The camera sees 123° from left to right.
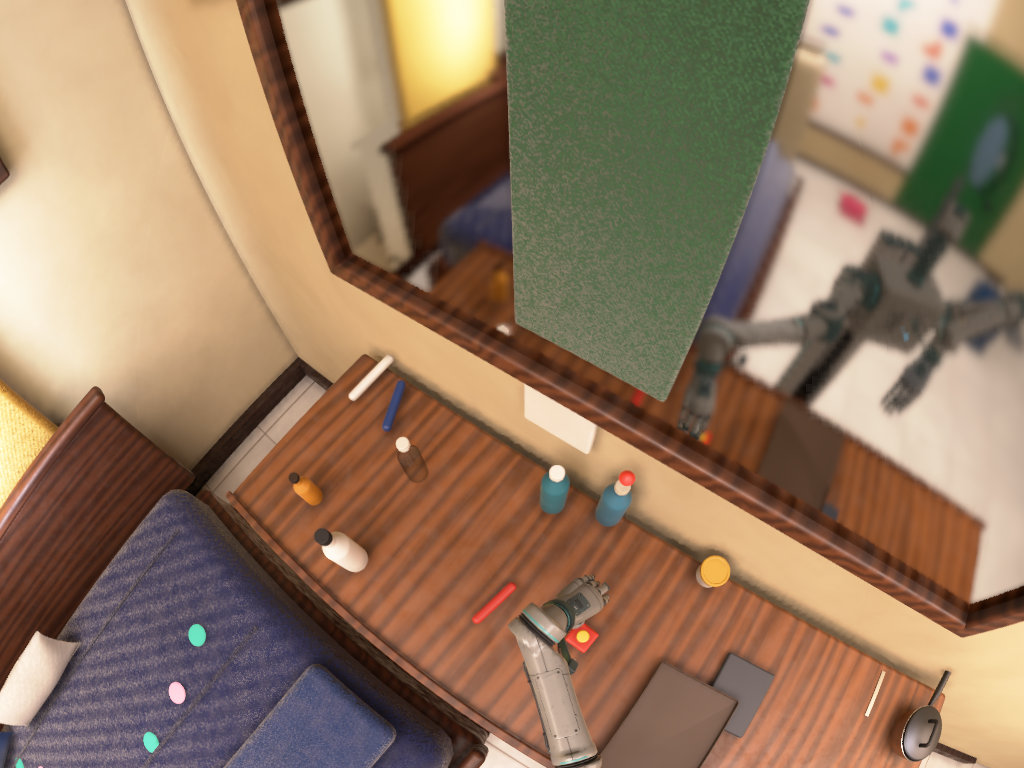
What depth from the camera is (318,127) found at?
680mm

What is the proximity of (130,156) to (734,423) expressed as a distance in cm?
178.1

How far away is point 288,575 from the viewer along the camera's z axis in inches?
60.40

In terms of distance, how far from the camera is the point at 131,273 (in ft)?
4.195

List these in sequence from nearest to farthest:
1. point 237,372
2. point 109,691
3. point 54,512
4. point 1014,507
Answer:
point 1014,507
point 109,691
point 54,512
point 237,372

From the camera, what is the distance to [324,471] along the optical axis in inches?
46.84

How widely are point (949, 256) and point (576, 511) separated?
96.8 cm

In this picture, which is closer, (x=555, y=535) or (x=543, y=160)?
(x=543, y=160)

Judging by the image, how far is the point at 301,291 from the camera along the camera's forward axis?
1.479 metres

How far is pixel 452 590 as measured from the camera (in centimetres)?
102.4

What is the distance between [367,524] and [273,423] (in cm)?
134.2

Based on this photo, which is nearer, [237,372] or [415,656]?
[415,656]

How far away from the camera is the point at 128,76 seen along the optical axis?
905mm

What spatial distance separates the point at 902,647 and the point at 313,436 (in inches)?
66.23

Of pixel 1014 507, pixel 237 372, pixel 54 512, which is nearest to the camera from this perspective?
pixel 1014 507

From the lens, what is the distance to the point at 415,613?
3.260ft

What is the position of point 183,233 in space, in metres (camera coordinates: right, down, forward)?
(-1.196, -0.548, 1.398)

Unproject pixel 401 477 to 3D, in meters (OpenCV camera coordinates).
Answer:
(-0.281, 0.238, 1.180)

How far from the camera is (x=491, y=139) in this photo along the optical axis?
0.510m

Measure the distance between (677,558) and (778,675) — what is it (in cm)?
40.4

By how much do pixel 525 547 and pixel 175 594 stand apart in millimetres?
1128

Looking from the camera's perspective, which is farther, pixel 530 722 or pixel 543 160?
pixel 530 722

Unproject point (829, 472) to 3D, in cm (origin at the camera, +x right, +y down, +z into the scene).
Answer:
(43.7, 12.2, 55.2)
